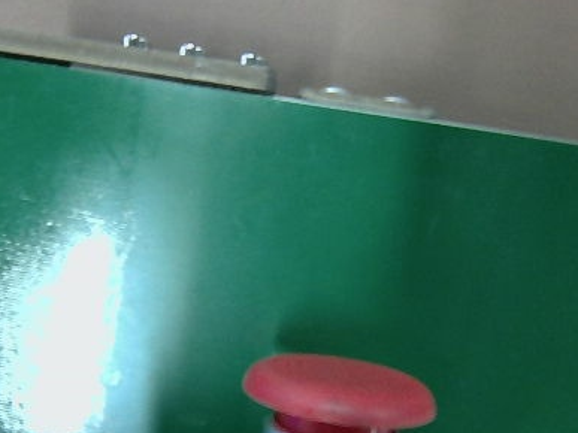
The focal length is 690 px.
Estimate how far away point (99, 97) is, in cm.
16.1
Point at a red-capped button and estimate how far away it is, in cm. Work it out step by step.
Position in the image: (339, 402)
Opposite edges: (244, 385), (432, 419)
Span in the image = √((432 − 244)² + (419 − 385)²) = 191 px
Actual span ≈ 4.1 cm
Depth = focal length × actual span / span in the image = 690 × 4.1 / 191 = 14.8 cm
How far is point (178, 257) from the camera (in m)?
0.165
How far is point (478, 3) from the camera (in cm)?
22.9
